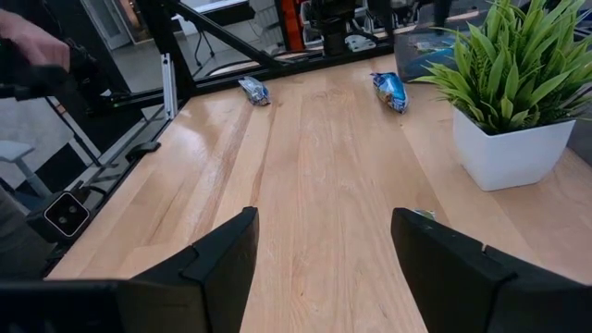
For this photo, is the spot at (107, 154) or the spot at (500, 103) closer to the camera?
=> the spot at (500, 103)
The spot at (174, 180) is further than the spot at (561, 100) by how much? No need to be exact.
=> 21 cm
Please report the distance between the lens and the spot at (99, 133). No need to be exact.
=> 258 cm
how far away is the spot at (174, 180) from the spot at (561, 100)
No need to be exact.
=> 43 cm
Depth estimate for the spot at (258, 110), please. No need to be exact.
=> 56 cm
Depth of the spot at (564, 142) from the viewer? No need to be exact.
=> 24 cm
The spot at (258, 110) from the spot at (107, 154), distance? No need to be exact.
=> 258 cm
